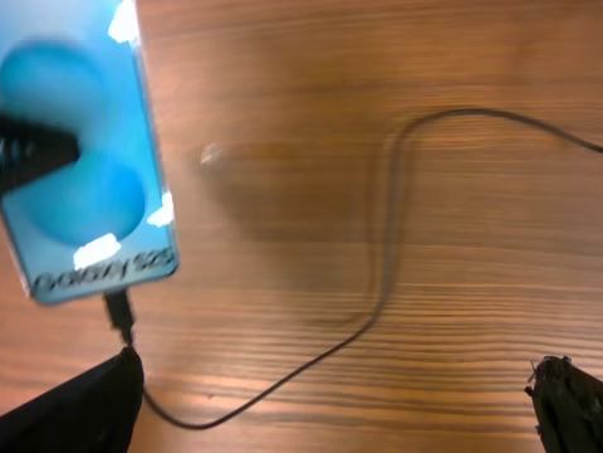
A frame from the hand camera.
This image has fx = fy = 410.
shift to point the fingers at the phone - left 0.121 m; up 0.061 m
the phone forward distance from tips along the gripper's axis - 0.107 m
